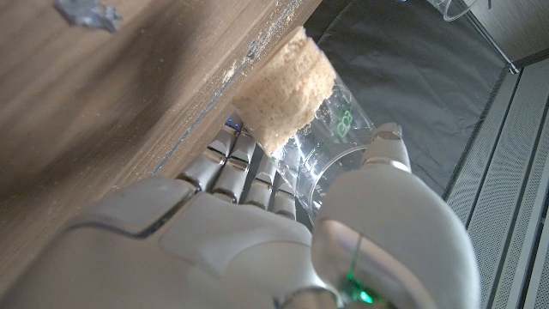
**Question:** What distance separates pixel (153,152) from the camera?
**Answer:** It's roughly 8.4 inches from the lens.

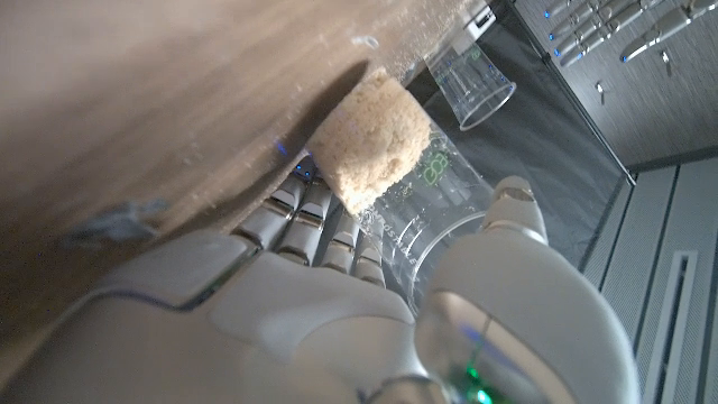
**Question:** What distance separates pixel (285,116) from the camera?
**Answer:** It's roughly 3.5 inches from the lens.

